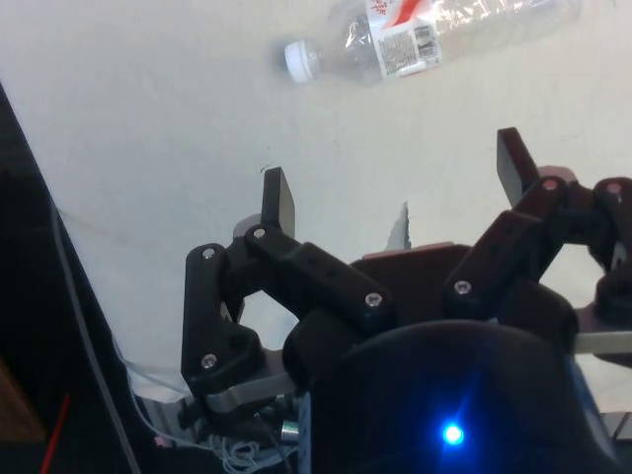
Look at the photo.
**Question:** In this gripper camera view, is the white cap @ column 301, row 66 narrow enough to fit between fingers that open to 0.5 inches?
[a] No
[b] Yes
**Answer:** [a]

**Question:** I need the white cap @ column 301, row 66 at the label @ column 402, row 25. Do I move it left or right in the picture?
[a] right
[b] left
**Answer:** [a]

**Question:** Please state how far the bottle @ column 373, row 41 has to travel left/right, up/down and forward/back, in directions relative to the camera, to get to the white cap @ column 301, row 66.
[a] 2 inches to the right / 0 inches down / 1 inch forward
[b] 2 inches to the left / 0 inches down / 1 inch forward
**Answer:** [b]

